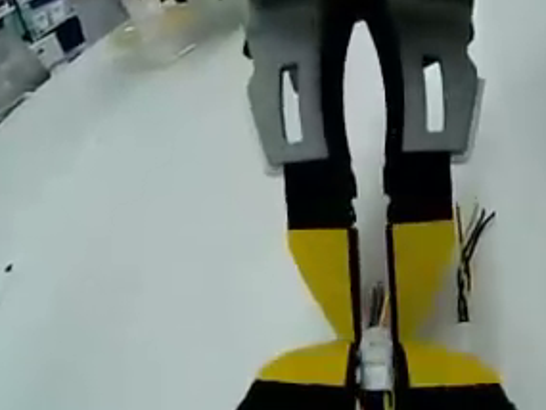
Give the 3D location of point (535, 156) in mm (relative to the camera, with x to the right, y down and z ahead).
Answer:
(170, -29, 223)

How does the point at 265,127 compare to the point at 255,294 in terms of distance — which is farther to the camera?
the point at 255,294

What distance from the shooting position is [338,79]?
0.458ft

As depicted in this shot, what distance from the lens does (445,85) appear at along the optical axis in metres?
0.12

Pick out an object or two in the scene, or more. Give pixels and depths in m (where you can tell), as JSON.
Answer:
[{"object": "white table", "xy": [60, 311], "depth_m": 0.276}, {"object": "white JST connector", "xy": [376, 363], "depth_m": 0.118}, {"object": "loose cable", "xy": [470, 246]}]

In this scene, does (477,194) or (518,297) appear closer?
(518,297)

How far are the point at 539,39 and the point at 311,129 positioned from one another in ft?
1.18

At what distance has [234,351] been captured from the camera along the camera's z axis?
0.21 metres

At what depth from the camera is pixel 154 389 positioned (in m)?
0.20

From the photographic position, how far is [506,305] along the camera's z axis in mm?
166

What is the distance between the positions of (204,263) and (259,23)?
16.9 cm

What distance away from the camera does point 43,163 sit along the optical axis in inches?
19.96

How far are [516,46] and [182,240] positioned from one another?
361 millimetres

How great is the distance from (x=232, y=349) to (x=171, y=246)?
0.10 m

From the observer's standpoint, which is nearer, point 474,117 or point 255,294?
point 474,117

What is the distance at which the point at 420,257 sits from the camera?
125mm

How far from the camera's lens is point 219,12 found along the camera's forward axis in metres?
0.64

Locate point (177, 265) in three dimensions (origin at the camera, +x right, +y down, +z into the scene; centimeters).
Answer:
(-6.6, 4.1, 26.9)
